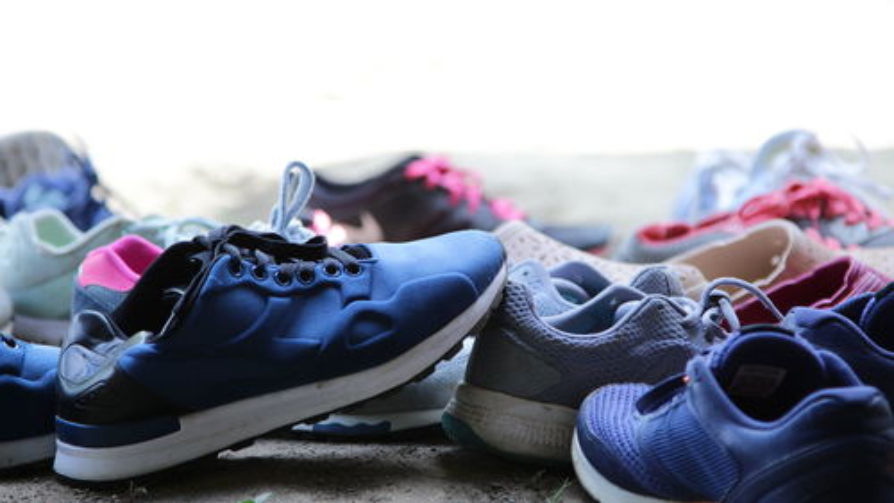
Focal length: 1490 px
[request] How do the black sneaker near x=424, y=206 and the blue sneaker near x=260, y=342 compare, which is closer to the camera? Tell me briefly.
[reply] It looks like the blue sneaker is nearer.
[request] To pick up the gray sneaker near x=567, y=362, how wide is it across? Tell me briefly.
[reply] Looks like 3.8 inches.
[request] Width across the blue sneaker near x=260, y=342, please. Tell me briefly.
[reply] It measures about 4.2 inches.
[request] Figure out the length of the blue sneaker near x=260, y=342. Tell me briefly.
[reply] My estimate is 9.7 inches.
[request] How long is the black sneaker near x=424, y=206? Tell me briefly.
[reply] 10.6 inches end to end.
